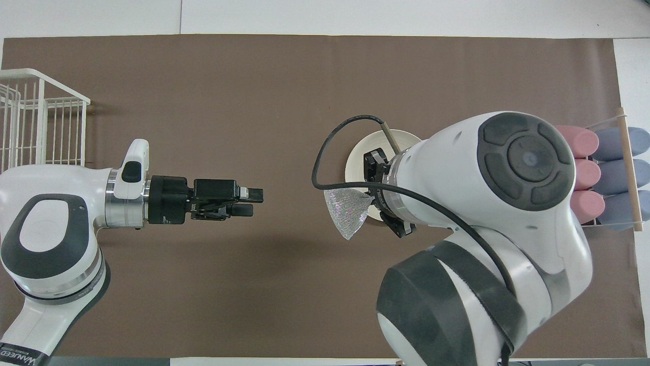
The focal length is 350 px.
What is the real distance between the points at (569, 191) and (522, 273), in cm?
6.7
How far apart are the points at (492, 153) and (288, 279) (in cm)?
68.6
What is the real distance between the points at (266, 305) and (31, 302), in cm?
45.5
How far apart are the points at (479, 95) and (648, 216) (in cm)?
42.6
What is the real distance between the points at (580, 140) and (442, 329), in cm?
67.5
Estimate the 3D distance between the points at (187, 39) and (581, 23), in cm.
102.5
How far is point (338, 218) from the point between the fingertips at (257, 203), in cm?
14.3
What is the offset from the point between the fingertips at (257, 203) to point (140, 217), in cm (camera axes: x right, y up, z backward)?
-15.2, -1.5, 8.4
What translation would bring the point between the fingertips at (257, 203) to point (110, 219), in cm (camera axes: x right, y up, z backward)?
-18.4, -1.6, 10.2
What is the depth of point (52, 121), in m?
0.87
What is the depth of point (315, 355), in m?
0.81
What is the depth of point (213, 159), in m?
0.87
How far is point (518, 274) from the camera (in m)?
0.25
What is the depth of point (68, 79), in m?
0.89
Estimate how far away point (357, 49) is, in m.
0.89
